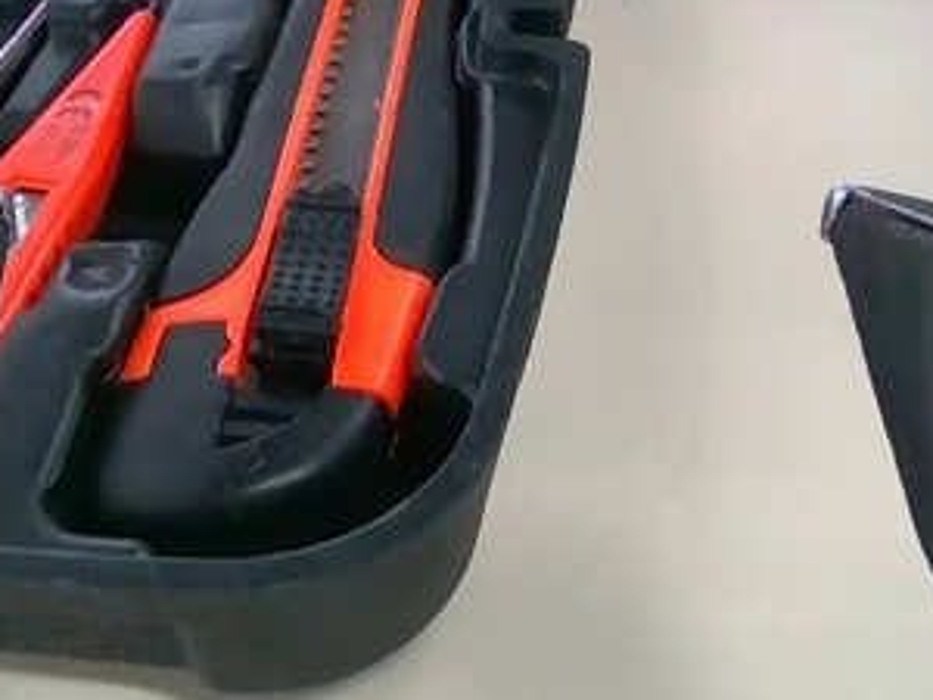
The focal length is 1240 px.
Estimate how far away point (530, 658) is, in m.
0.141
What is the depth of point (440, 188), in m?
0.177
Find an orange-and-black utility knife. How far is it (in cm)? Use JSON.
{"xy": [272, 353], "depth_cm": 15.3}
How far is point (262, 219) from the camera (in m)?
0.174
